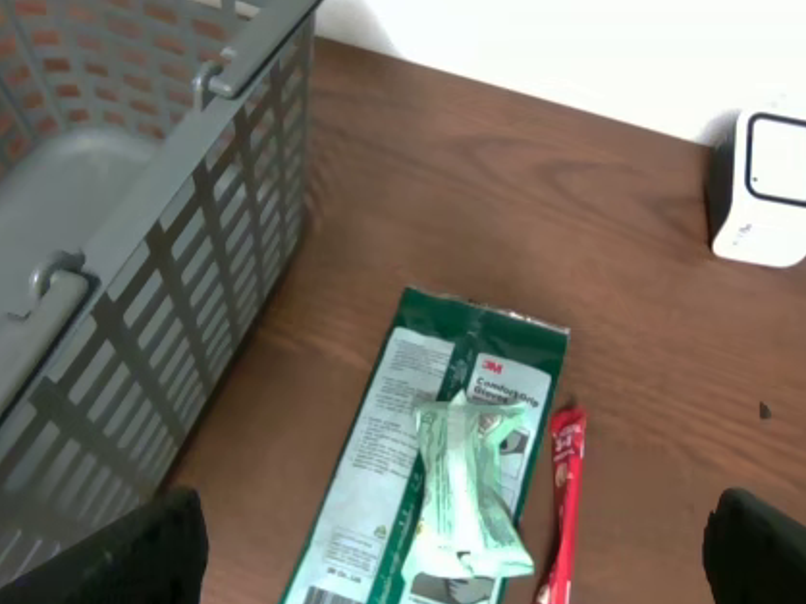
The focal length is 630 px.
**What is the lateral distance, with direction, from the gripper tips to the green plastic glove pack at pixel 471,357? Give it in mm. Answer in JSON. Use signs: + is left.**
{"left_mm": -16}

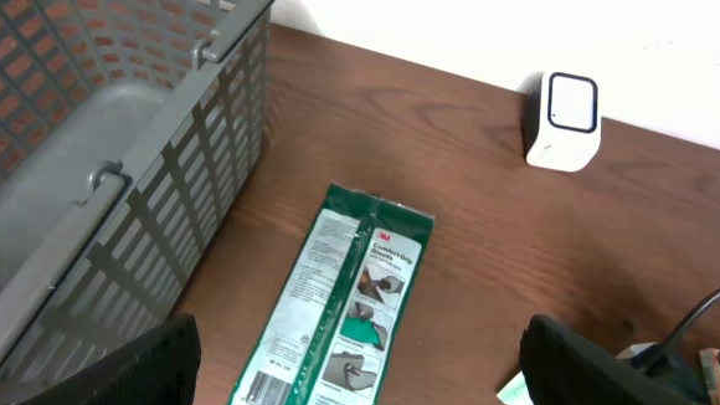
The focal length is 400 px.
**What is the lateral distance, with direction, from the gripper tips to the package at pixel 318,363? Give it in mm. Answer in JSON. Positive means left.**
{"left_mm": 40}

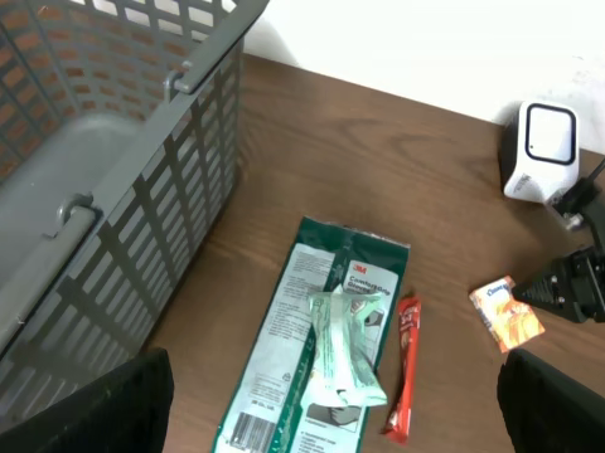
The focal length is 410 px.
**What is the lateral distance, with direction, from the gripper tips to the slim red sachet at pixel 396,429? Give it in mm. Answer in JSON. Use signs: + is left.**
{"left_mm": -63}

